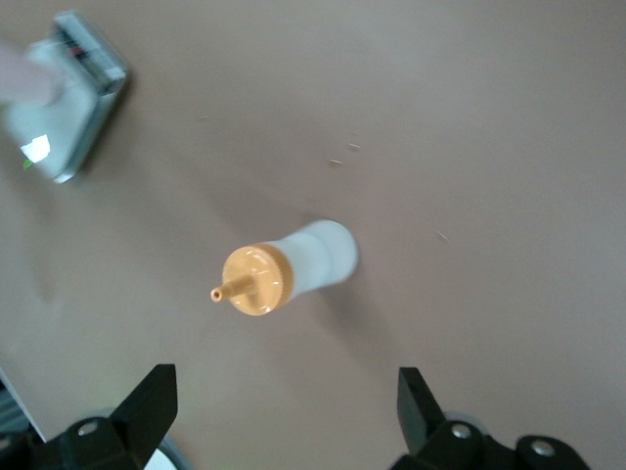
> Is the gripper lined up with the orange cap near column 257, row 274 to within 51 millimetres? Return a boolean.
true
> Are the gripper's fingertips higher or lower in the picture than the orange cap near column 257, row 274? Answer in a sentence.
In the picture, the gripper's fingertips appear lower than the orange cap near column 257, row 274.
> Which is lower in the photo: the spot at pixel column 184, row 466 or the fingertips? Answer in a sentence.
In the photo, the spot at pixel column 184, row 466 appears lower than the fingertips.
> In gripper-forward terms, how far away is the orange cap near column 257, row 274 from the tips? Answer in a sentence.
Only counting the approach direction, the orange cap near column 257, row 274 is forward of the fingertip plane by 11.1 centimetres.
